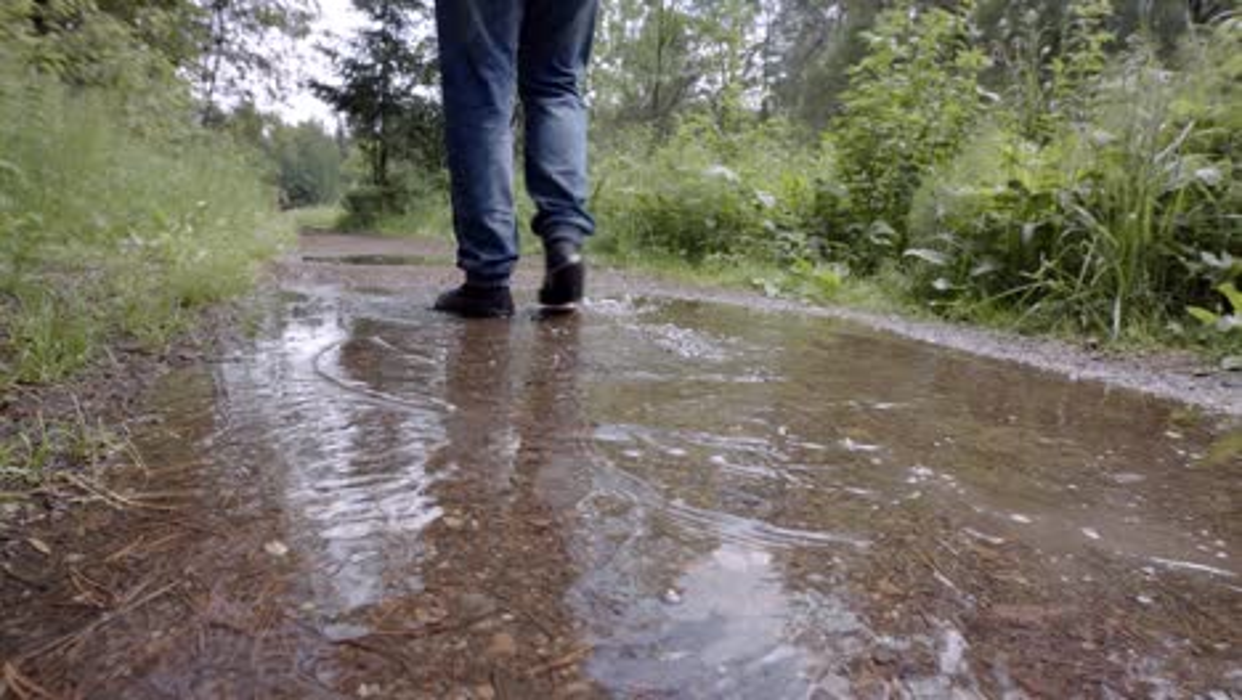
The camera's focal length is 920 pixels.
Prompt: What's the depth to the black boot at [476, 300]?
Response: 1.98 metres

